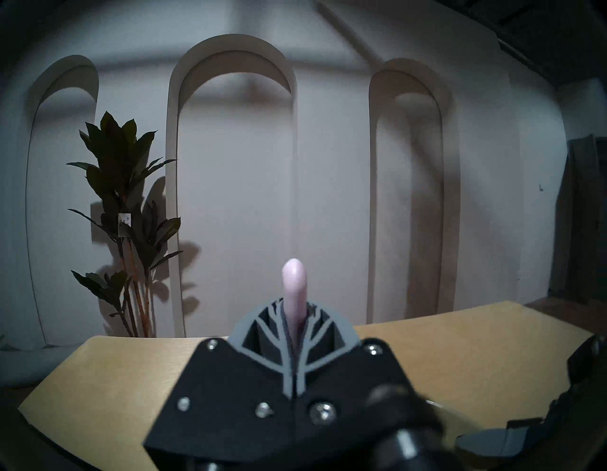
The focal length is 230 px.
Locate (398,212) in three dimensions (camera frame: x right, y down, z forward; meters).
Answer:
(0.857, -0.214, 2.000)

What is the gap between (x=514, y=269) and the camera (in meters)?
2.121

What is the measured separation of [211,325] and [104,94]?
185.5 centimetres

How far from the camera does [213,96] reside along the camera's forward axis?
61.98 inches

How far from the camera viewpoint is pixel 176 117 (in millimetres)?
1512

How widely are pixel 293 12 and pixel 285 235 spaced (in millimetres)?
1667

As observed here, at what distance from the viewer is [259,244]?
5.751ft

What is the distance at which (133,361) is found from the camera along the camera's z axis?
404 mm

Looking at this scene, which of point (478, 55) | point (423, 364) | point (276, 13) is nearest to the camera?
point (423, 364)

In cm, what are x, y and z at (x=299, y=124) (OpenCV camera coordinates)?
(-1.9, -77.9, 155.8)

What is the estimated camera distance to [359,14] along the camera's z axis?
150.5 centimetres

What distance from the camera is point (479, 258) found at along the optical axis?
2001mm

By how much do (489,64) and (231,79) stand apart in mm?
2506

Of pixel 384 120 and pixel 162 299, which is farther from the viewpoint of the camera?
pixel 384 120

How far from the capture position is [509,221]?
2044 millimetres

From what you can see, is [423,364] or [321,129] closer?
[423,364]

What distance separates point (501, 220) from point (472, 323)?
2.143 meters
